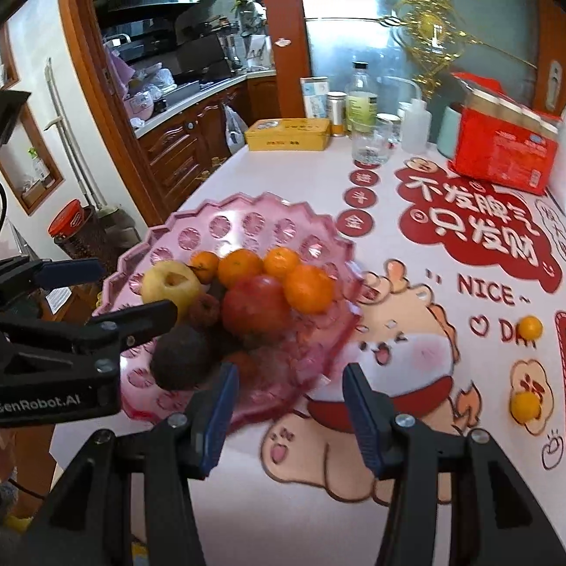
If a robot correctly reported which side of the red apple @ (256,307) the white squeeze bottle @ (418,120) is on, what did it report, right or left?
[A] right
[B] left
A
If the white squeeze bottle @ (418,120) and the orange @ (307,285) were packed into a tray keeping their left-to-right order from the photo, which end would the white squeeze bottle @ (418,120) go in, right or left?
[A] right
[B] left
A
